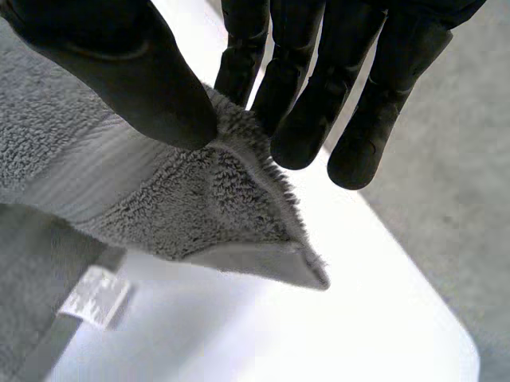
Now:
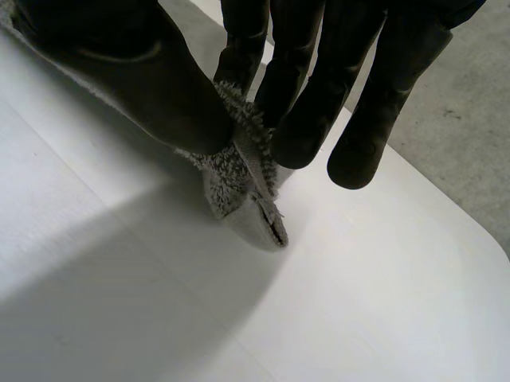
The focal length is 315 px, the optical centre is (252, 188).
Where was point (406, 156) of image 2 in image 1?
[404, 246]
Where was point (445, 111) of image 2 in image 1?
[444, 218]
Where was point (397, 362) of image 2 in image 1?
out of view
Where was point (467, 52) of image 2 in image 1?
[469, 173]
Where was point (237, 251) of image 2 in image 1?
[198, 339]
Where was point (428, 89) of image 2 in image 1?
[432, 195]
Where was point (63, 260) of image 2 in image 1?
[93, 337]
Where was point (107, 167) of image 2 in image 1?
[131, 271]
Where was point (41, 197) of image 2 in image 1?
[90, 295]
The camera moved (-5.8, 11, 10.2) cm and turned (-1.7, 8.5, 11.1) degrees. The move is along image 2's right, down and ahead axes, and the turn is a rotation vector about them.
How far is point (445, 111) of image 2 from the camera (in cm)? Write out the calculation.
Match in image 1: (444, 218)
Lens distortion: small
Without the rotation = (444, 218) rotated by (1.7, -8.5, -11.1) degrees = (386, 176)
Shift in y = 176 - 111 = 65 px
Pixels from centre = 176 - 188 = -12 px
Depth = (focal length * move down - pixels from centre * move ahead) / shift = (315 * 11 - (-12) * 10.2) / 65 = (3465 - (-122.4)) / 65 = 3587.4 / 65 = 55.2 cm
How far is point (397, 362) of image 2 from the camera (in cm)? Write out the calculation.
Match in image 1: out of view, so can't triangulate
Depth by eye ~ 20.5 cm
